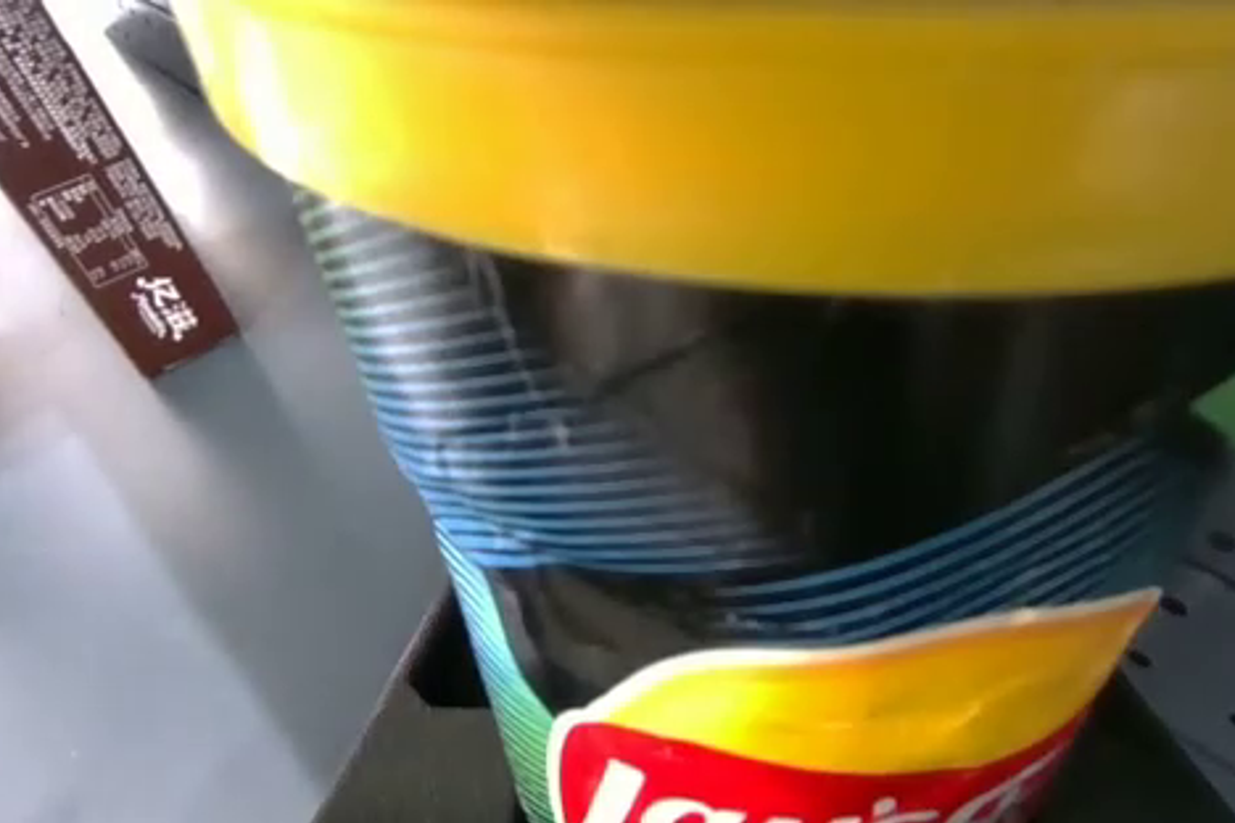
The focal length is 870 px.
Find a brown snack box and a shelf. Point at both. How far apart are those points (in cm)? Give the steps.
Brown snack box: pixel (67, 159), depth ≈ 30.4 cm
Shelf: pixel (93, 581), depth ≈ 29.7 cm
Offset in the image plane ≈ 14.9 cm
Depth offset = 30.4 - 29.7 = 0.7 cm
Straight-line distance = √(offset in the image plane² + depth offset²) = √(14.9² + 0.7²) = 14.9 cm
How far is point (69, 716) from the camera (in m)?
0.263
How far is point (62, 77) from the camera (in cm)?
29.1
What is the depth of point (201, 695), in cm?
26.3
